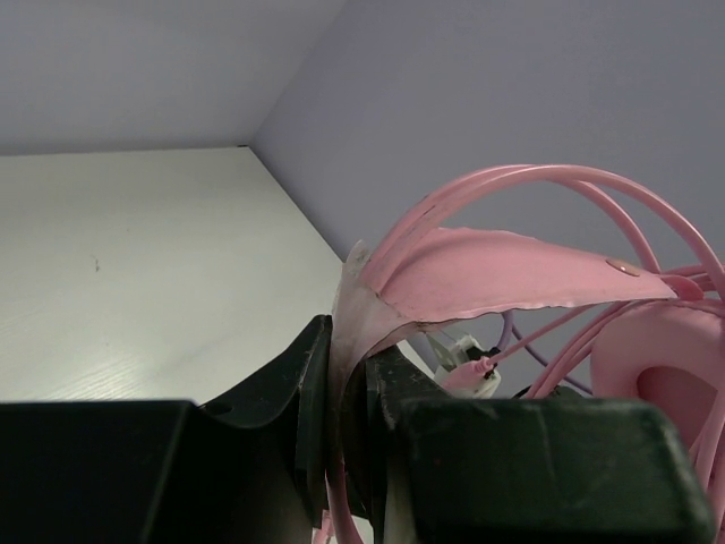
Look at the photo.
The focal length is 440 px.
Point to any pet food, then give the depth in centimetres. I can't find the pet food in this picture.
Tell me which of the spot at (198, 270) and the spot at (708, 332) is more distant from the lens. the spot at (198, 270)
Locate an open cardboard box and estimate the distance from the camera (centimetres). No open cardboard box in view, so I can't say.
